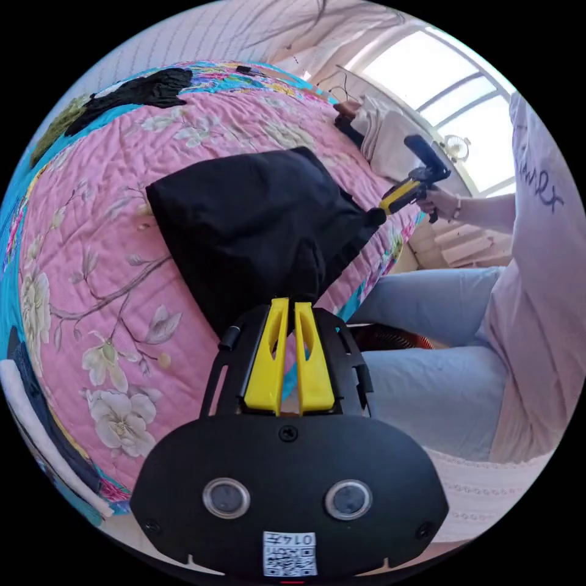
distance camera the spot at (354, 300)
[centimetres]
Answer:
About 46.8 centimetres from the camera.
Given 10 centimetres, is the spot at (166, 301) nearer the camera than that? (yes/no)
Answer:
no
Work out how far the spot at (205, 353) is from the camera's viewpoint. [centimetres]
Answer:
The spot at (205, 353) sits about 25.2 centimetres away.
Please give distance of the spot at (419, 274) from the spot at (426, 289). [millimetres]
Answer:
68 millimetres
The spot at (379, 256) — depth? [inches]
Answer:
Somewhere near 21.3 inches.
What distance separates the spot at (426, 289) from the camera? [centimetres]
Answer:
Roughly 45.6 centimetres from the viewpoint.
